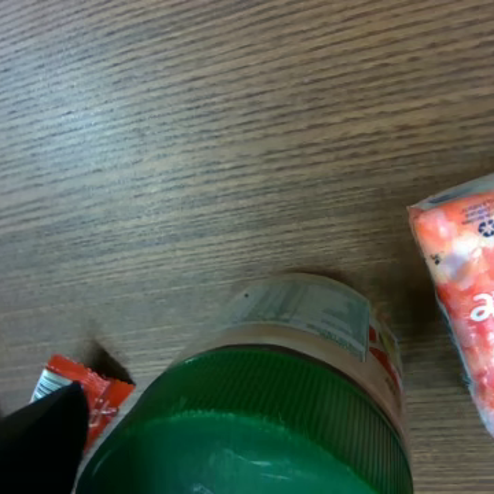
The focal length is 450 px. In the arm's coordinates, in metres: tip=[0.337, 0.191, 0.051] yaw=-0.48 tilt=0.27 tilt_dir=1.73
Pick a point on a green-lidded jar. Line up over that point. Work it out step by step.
Green-lidded jar: at (268, 416)
Where the gripper would land: (297, 409)
Error right in the picture: about -0.002 m
Error up in the picture: about 0.010 m
Picture right, in the arm's axes = (cos(yaw), sin(yaw)) = (cos(-0.48), sin(-0.48)) = (0.887, -0.462)
Picture up, in the arm's axes = (-sin(yaw), cos(yaw)) = (0.462, 0.887)
Move = error right * picture right + error up * picture up = -0.002 * (0.887, -0.462) + 0.010 * (0.462, 0.887) = (0.003, 0.010) m
New position = tip + move = (0.337, 0.191) + (0.003, 0.010) = (0.340, 0.201) m
Length of the move = sqrt(0.003^2 + 0.010^2) = 0.010 m
Lined up already (within 0.02 m)? 0.010 < 0.02, so yes
